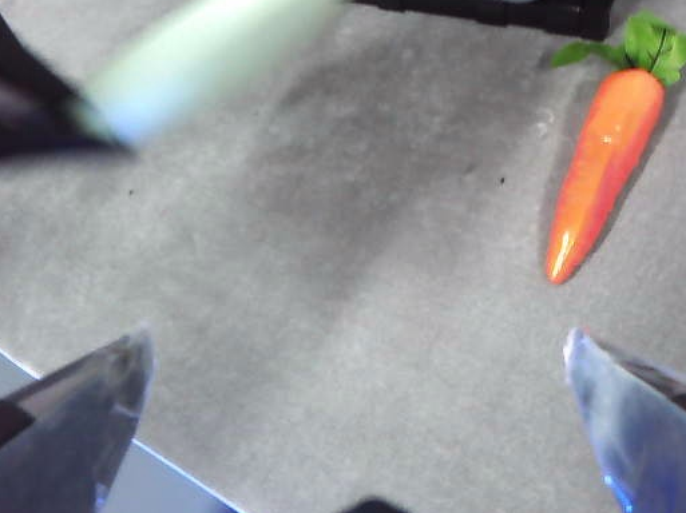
To line the gripper up with the plate at [227, 31], it needs to move 48 millimeters left.
The gap between the jaw tips and the carrot at [602, 171] is about 266 millimeters.
The axial distance from the jaws to the plate at [227, 31] is 107 millimeters.
